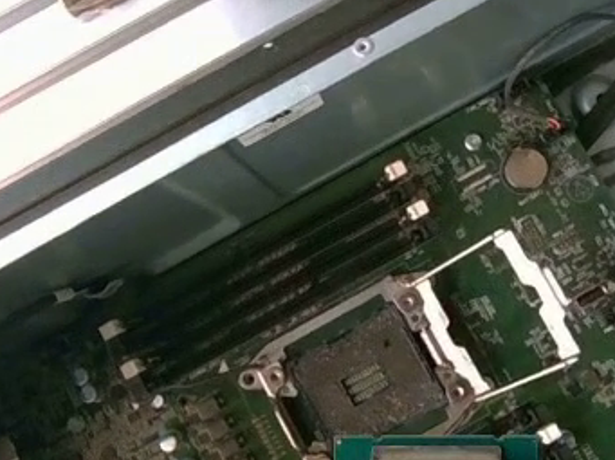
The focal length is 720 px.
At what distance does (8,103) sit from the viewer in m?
0.39

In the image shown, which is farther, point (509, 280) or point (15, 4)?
point (15, 4)

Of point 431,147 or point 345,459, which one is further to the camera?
point 431,147

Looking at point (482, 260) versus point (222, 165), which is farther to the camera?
point (482, 260)

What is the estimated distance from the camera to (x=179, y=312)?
0.34m

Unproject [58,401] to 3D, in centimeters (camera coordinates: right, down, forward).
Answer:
(-11.6, 8.1, 34.9)

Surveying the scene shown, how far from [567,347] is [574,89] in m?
0.14

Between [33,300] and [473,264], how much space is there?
0.19 metres

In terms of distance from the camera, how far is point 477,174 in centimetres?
33.2

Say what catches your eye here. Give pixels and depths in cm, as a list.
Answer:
- cpu cover (514, 300): 32.3 cm

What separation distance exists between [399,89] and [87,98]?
190 millimetres

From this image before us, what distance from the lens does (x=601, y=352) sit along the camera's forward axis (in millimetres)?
315

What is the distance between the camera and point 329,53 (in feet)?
0.64

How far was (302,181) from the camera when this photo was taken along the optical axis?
1.060 feet

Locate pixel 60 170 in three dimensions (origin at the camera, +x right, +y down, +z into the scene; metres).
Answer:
(-0.065, -0.016, 0.200)

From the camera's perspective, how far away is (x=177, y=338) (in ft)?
1.12

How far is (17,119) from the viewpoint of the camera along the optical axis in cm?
39.1

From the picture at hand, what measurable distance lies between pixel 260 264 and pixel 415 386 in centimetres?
9.2
